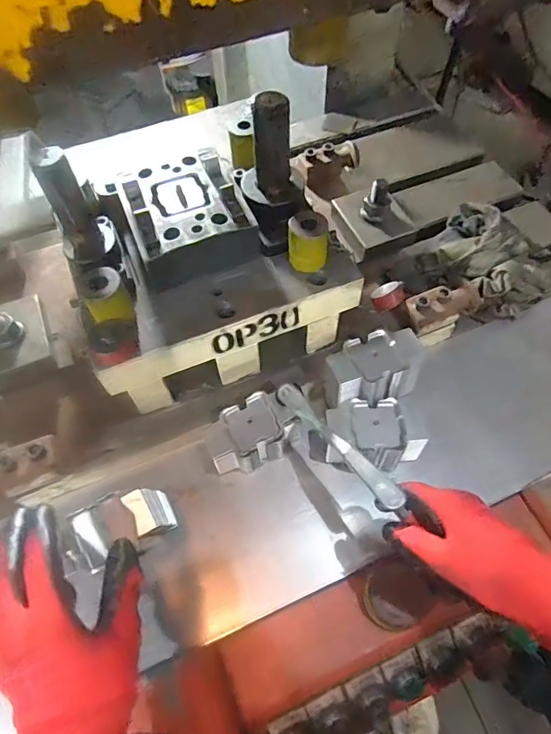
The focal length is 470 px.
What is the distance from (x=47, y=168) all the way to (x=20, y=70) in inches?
12.45

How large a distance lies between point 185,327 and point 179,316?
1.5 centimetres

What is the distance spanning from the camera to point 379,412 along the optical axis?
0.495 m

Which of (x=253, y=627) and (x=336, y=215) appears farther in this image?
(x=336, y=215)

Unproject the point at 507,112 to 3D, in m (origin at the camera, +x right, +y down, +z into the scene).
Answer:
(1.126, -1.235, 2.267)

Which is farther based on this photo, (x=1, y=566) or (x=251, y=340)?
(x=251, y=340)

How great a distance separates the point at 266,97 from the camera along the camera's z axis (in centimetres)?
44.0

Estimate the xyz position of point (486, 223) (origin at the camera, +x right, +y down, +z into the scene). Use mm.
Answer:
(295, -200, 652)

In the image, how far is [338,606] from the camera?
472 mm

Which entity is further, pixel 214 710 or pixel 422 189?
pixel 422 189

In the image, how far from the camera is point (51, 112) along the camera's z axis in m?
2.200

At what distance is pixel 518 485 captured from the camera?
520 mm

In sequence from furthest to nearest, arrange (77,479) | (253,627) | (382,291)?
(382,291) > (77,479) > (253,627)

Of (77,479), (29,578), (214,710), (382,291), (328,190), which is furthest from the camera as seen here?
(328,190)

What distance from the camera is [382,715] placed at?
0.444m

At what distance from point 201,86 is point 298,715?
5.960ft

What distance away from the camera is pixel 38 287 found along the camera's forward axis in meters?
0.635

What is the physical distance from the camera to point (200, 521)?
49.8 centimetres

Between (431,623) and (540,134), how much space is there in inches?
94.07

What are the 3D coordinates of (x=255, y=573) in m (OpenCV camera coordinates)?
(-0.021, 0.213, 0.481)

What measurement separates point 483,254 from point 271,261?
306 mm

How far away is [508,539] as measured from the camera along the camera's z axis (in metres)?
0.317

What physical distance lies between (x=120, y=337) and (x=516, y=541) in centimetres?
37.2
